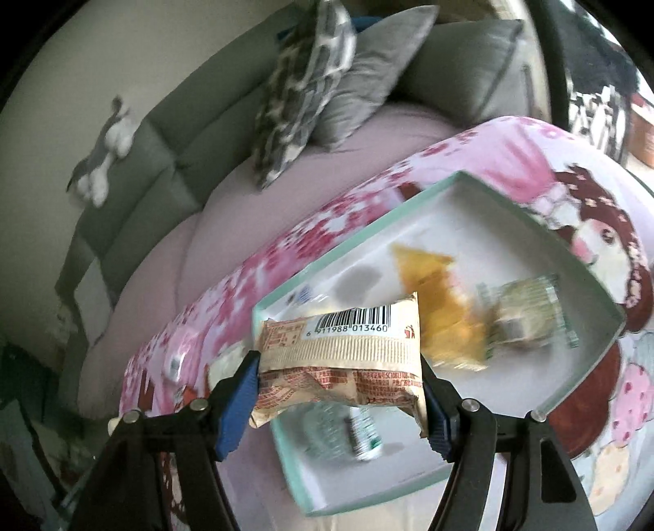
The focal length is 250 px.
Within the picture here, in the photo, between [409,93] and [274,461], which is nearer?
[274,461]

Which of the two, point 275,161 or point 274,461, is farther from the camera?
point 275,161

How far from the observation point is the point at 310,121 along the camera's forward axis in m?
0.40

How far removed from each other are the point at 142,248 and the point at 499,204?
4.065 ft

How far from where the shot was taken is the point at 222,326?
347 millimetres

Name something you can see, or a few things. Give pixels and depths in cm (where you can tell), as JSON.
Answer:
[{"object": "yellow packet", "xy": [437, 311], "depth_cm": 16.1}, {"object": "beige snack packet", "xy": [343, 360], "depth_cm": 8.7}, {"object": "mint-rimmed white tray", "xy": [605, 298]}, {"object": "green-striped clear packet", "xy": [527, 315]}]

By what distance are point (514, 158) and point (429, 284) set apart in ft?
0.82

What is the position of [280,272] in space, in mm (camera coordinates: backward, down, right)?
(-336, -21, -69)

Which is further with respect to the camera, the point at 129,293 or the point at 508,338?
the point at 129,293

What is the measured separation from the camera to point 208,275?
466 millimetres

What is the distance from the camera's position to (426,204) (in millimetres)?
255

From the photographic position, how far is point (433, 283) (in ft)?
0.56

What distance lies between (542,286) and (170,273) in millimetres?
830

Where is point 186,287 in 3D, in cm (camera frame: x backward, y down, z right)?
(-50.9, -0.2, -33.4)

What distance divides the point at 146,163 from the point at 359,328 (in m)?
1.18

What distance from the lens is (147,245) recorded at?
88.9cm

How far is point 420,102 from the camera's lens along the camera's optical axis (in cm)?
38.9

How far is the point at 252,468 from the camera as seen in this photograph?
211 mm
